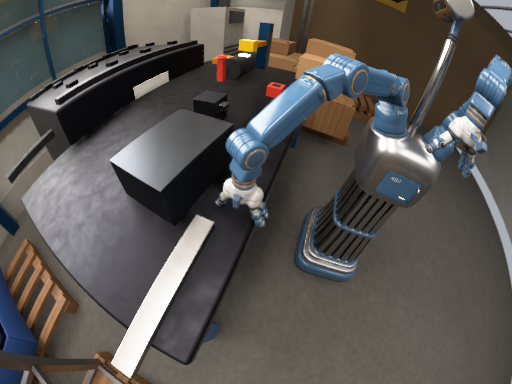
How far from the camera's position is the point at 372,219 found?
2.935ft

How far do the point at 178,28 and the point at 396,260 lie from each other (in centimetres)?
482.2

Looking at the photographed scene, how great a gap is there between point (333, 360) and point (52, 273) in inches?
89.37

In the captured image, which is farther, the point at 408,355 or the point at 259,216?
the point at 408,355

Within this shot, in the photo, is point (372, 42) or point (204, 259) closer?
point (204, 259)

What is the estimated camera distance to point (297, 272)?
4.353ft

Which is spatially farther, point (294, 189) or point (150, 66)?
point (294, 189)

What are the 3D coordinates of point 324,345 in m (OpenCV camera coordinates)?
(0.454, 1.016, 0.982)

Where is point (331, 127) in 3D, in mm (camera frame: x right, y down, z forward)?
(830, -709, 1994)

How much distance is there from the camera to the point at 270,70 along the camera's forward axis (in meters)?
1.643

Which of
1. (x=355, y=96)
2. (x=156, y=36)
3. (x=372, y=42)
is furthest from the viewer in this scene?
(x=372, y=42)

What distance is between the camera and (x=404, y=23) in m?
2.444

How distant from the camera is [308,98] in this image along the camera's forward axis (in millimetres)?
353

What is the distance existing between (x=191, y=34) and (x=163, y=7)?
84.9 centimetres

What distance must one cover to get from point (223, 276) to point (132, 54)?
1974 millimetres

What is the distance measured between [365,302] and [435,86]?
4.740 feet

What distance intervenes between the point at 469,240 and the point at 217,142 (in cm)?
347.3

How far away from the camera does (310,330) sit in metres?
1.054

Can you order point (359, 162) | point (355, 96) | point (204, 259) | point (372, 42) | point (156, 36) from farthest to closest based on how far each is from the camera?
1. point (372, 42)
2. point (156, 36)
3. point (359, 162)
4. point (204, 259)
5. point (355, 96)

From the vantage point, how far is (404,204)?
27.91 inches

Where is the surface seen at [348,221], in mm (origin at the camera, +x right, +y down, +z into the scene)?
(493, 157, 970)

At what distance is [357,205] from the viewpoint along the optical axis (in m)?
0.878

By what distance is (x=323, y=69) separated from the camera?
1.175 ft
